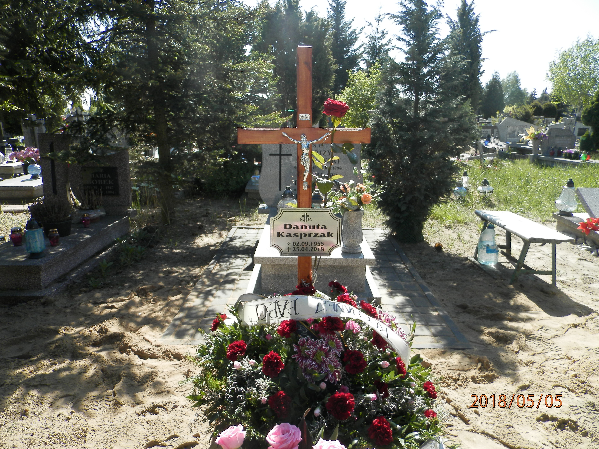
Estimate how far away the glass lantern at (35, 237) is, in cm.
314.4
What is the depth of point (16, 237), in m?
3.469
